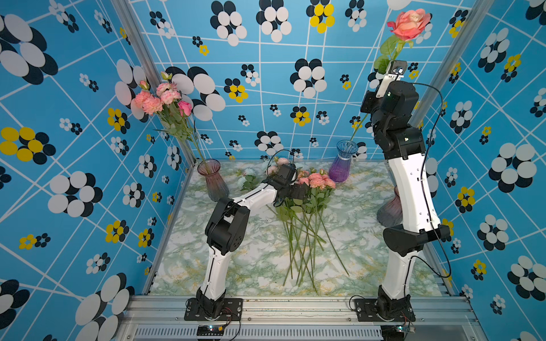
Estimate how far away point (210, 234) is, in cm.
56.3
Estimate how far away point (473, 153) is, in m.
0.750
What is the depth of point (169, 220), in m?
1.034
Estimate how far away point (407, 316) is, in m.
0.733
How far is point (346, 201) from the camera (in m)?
1.054
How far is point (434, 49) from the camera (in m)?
0.814
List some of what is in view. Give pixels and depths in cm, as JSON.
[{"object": "large pink carnation stem", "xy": [148, 103], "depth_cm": 74.5}, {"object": "magenta pink rose stem", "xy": [184, 107], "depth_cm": 79.8}, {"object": "pink grey ribbed glass vase", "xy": [218, 191], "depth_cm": 99.2}, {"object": "purple blue ribbed glass vase", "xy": [340, 164], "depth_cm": 103.5}, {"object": "aluminium front frame rail", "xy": [157, 318], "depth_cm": 74.6}]
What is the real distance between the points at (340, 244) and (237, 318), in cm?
49.6
